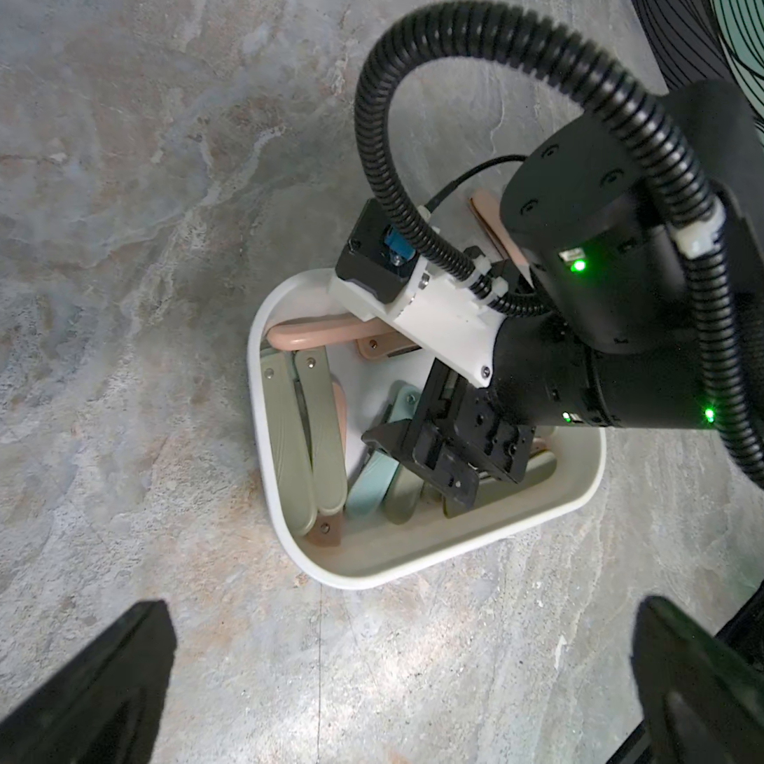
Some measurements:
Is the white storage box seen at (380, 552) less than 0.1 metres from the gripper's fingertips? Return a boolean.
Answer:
false
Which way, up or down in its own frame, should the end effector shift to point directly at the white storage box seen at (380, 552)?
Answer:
down
